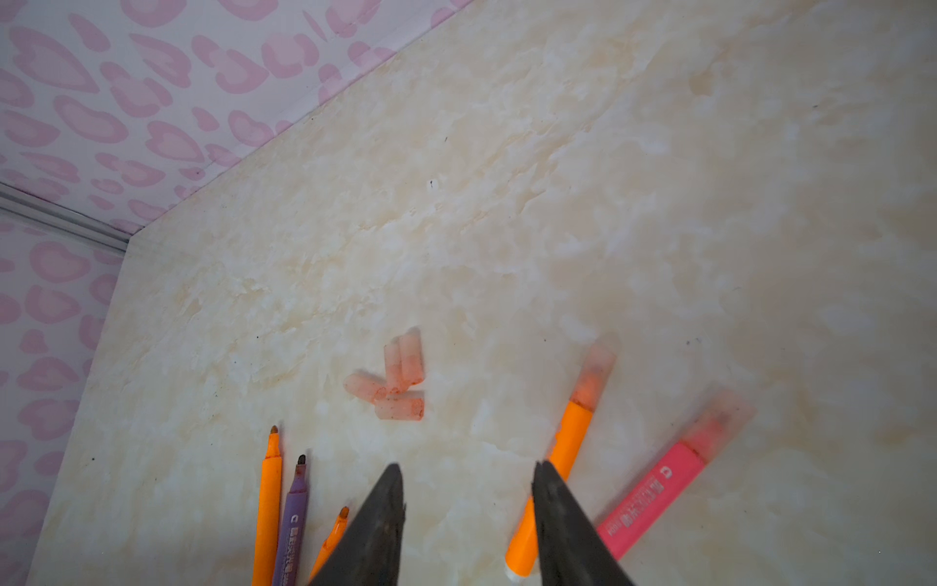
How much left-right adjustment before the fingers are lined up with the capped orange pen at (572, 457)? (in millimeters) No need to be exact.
About 64 millimetres to the right, I think.
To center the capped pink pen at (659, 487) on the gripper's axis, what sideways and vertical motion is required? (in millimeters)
You'd move 101 millimetres to the right and 71 millimetres down.
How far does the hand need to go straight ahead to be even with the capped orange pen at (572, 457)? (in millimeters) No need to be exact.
Around 69 millimetres forward.
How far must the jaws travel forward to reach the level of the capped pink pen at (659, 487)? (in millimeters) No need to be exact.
About 46 millimetres.
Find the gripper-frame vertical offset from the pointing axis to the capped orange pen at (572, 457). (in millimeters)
Shift 78 millimetres down.
